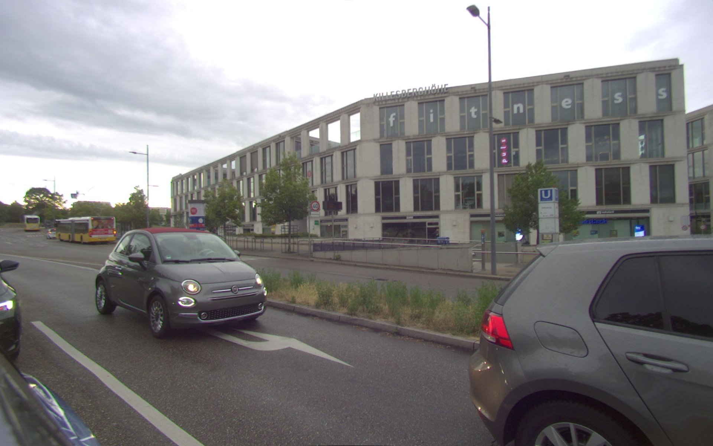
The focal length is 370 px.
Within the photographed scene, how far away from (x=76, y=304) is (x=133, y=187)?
4374 centimetres

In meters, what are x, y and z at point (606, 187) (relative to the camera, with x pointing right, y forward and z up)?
(26.15, 37.84, 3.37)

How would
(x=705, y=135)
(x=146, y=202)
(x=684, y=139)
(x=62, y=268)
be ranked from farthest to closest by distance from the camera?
(x=705, y=135), (x=146, y=202), (x=684, y=139), (x=62, y=268)

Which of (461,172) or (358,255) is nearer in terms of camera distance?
(358,255)

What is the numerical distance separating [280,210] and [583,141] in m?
28.7

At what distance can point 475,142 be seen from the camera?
3732 centimetres

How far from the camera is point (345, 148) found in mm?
42947

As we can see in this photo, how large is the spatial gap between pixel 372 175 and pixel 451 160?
8433mm

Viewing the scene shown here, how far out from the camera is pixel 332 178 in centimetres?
4577

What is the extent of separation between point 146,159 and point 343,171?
2143 cm

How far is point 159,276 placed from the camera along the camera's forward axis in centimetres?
505

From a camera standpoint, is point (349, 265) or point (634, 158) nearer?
point (349, 265)

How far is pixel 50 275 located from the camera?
12564mm

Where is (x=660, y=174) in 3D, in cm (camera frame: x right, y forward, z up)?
(2749, 3288, 410)

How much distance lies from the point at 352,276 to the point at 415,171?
88.6ft

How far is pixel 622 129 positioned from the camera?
3354cm

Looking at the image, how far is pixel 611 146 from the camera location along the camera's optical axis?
41.8m

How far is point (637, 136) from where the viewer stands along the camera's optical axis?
33122mm

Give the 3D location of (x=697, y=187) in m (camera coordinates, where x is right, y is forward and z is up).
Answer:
(44.49, 47.59, 4.28)

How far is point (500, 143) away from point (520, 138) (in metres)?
4.43

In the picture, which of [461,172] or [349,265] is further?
[461,172]

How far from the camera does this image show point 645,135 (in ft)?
109

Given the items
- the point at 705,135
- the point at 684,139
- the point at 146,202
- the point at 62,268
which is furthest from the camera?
the point at 705,135
